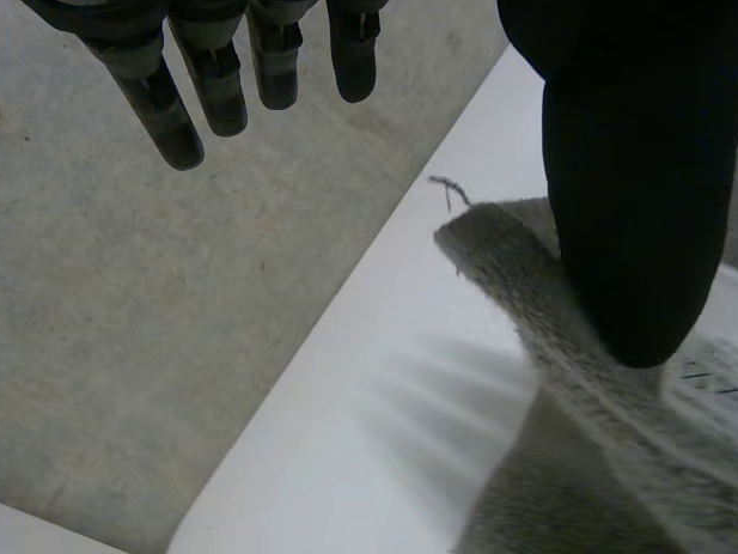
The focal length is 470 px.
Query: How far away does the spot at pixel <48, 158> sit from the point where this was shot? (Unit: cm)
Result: It's about 49.0 cm away.
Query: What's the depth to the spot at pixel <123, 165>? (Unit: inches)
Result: 20.4 in or so.
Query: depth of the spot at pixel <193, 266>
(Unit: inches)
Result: The camera is 21.8 in from the spot at pixel <193, 266>.
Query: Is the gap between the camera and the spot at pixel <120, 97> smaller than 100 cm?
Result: yes
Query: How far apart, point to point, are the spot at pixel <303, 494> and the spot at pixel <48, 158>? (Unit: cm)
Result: I'd say 42.8 cm.
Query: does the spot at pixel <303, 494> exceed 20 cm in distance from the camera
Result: yes
